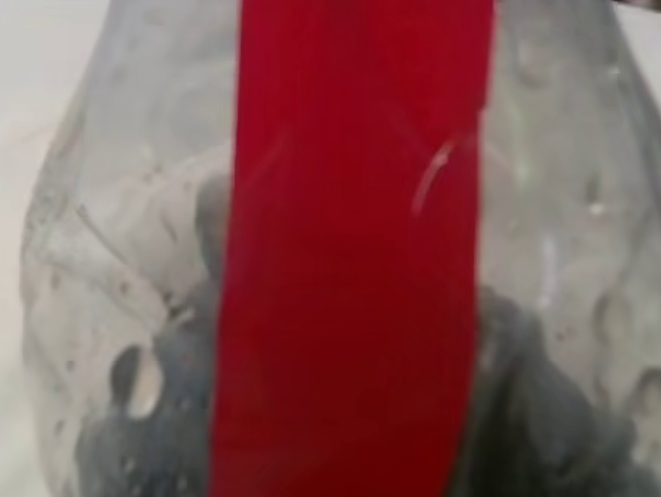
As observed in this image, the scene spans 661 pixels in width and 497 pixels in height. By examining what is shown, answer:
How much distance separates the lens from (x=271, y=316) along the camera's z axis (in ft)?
0.382

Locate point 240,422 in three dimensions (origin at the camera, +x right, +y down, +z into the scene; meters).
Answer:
(-0.014, 0.027, 0.090)

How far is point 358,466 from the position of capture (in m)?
0.073

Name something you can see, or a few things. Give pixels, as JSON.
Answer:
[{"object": "bottle", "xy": [373, 271]}]

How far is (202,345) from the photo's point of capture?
0.361 ft

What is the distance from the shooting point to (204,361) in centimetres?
10.4

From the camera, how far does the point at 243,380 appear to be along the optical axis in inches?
3.90

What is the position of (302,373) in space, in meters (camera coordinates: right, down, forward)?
(-0.005, 0.022, 0.103)

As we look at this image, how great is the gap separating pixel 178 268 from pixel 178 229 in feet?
0.054

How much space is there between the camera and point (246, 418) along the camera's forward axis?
92mm

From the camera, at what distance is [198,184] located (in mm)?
185

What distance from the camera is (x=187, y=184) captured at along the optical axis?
19.1 cm
